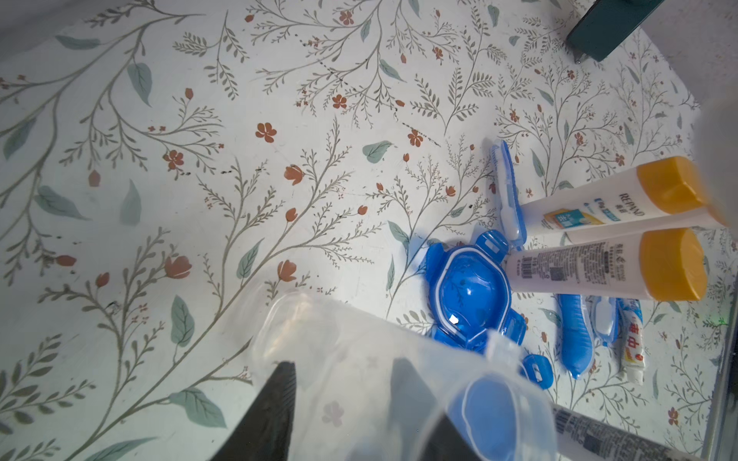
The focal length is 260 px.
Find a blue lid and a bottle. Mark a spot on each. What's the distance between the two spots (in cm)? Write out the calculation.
Blue lid: at (465, 276), depth ≈ 23.1 cm
Bottle: at (621, 193), depth ≈ 19.1 cm
Difference across the image ≈ 11.8 cm
Depth difference = 23.1 - 19.1 = 4.0 cm
Total distance = sqrt(difference across the image^2 + depth difference^2) = sqrt(11.8^2 + 4.0^2) = 12.5 cm
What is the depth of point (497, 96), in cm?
29.2
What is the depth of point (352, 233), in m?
0.213
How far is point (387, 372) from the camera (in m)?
0.196
